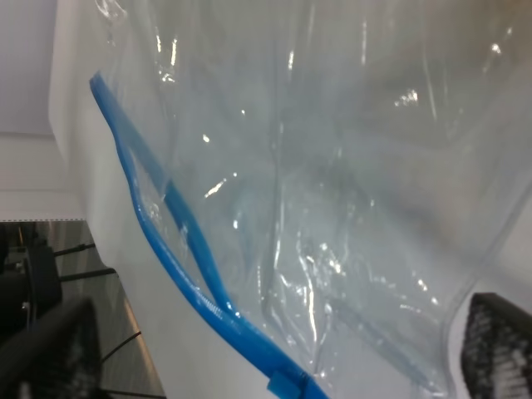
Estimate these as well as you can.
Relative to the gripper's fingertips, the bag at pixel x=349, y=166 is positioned 3.2 centimeters right, 0.6 centimeters up and 10.6 centimeters forward.
